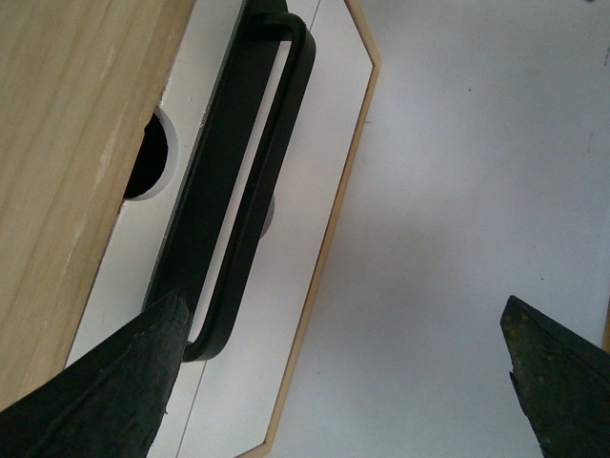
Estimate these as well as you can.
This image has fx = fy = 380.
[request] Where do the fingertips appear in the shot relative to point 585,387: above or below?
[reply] The fingertips appear above point 585,387 in the shot.
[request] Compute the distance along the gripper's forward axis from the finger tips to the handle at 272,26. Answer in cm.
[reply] For the fingertips to be even with the handle at 272,26, the arm must advance 11.8cm.
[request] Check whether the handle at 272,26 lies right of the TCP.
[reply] Nope.
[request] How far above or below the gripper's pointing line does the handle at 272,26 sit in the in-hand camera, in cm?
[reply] In the end effector frame, the vertical misalignment between the approach axis and the handle at 272,26 is 6.3cm up.
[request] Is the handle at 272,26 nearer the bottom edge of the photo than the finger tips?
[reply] Nope.
